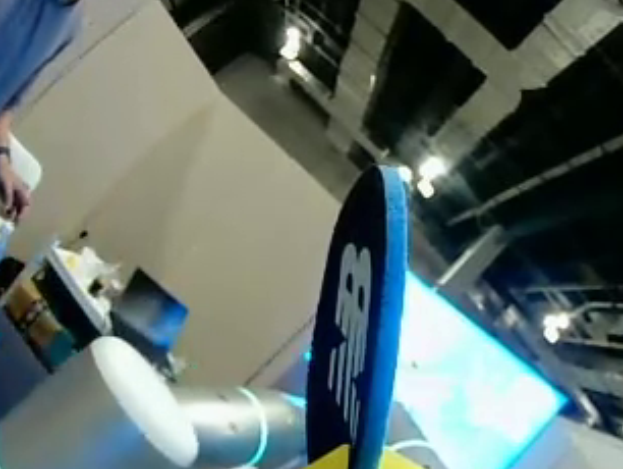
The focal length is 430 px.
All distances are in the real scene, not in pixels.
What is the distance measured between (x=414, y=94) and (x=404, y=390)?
4.537 meters

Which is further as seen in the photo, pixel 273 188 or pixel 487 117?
pixel 487 117

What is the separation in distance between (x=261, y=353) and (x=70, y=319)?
1.011 meters

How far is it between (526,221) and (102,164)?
5.115m

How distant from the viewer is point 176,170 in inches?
98.58

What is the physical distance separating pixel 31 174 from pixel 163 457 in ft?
7.805

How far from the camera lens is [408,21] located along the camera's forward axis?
4.510 meters

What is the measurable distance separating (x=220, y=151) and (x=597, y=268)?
4830 mm

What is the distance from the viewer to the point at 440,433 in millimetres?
1561

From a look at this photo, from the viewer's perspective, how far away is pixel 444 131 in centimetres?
537.1

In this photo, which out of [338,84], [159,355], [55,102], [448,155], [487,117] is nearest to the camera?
[159,355]

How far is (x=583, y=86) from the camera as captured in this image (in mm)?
3355

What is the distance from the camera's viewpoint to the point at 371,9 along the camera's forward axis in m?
4.776

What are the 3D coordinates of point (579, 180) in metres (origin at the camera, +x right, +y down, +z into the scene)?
(2.967, -0.683, 4.152)

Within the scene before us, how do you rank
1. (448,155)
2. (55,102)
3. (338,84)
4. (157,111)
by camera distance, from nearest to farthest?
1. (55,102)
2. (157,111)
3. (448,155)
4. (338,84)

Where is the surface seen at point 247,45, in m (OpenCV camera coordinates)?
(-1.143, -3.169, 6.732)

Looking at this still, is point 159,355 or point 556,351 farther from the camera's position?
point 556,351

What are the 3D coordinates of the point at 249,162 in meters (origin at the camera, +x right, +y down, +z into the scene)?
(-0.369, -0.427, 2.504)

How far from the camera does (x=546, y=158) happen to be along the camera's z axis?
4.359 metres

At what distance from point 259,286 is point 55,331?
3.610 ft

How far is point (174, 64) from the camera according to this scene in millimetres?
2386

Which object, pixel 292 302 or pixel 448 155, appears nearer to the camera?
pixel 292 302

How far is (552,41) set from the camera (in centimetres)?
314.4
